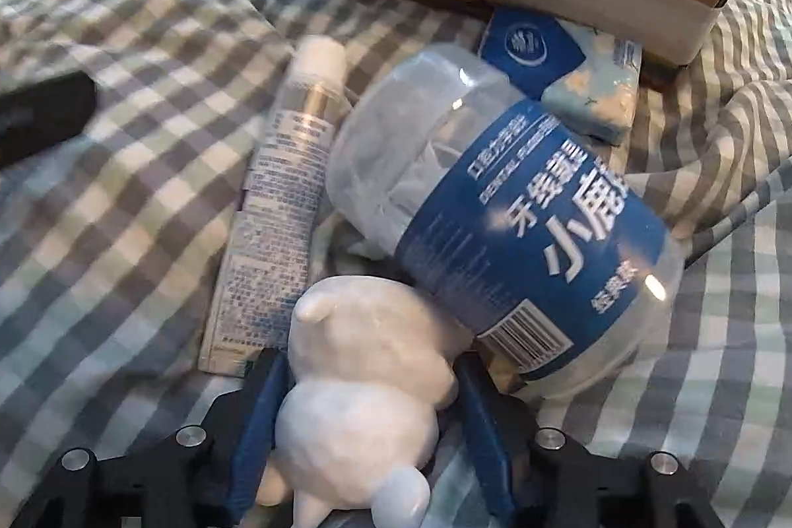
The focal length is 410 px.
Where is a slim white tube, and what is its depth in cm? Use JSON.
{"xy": [278, 208], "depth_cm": 13.5}
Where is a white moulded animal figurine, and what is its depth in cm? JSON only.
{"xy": [364, 379], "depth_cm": 10.2}
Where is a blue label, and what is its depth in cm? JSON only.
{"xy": [509, 221], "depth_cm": 8.8}
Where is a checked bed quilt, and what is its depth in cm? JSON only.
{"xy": [61, 221], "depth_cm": 10.8}
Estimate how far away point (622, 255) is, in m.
0.08
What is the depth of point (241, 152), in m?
0.15
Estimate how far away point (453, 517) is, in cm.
7.6
